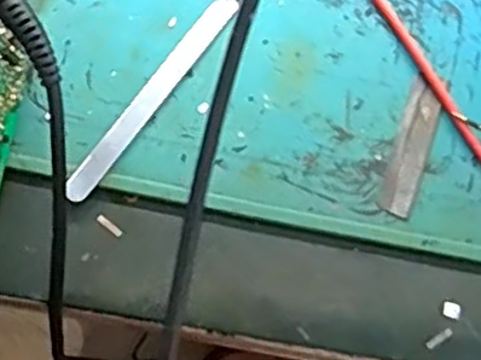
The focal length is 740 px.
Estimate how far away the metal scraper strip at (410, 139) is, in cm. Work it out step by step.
Edge pixels: (429, 90), (391, 215)
Actual span ≈ 4.8 cm
Span in pixels = √((429 - 391)² + (215 - 90)²) = 131 px
Depth = focal length · actual span / span in pixels = 740 · 4.8 / 131 = 27.1 cm
